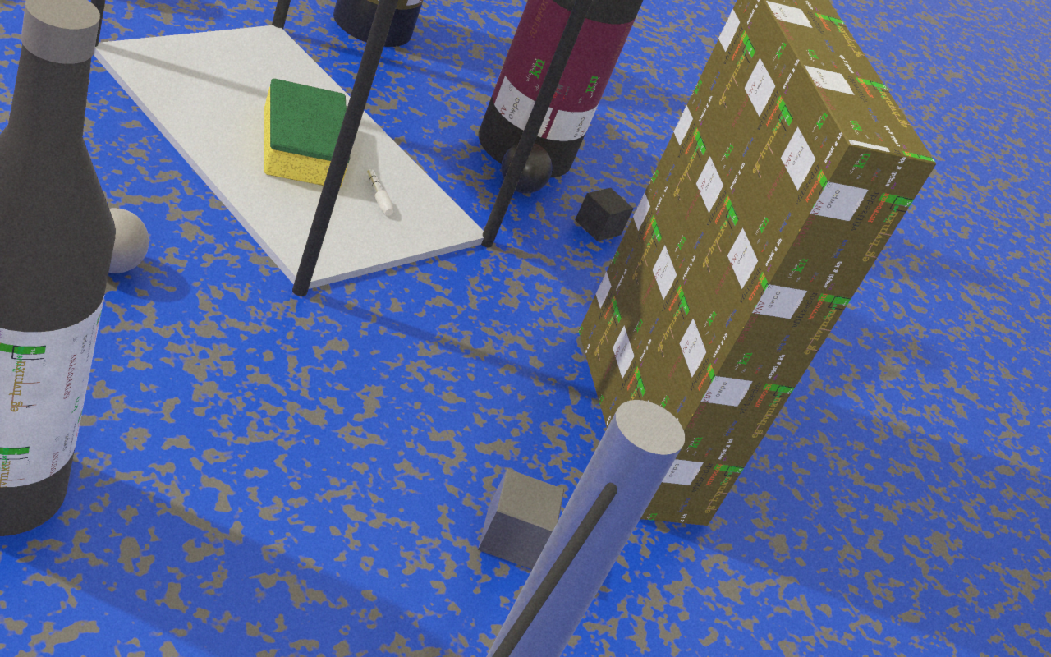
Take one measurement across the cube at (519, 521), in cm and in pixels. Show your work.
Physical size ≈ 5.2 cm
Opposite edges: (506, 559), (536, 479)
Apparent size = sqrt((536 - 506)^2 + (559 - 479)^2) = 85 px
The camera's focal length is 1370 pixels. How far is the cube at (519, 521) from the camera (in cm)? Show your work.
Distance = focal length * physical size / apparent size = 1370 * 5.2 / 85 = 83.8 cm
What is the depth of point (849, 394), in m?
1.10
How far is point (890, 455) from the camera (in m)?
1.06
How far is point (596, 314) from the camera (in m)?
1.01
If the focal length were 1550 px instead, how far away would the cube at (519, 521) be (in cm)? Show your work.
Distance = focal length * physical size / apparent size = 1550 * 5.2 / 85 = 94.8 cm
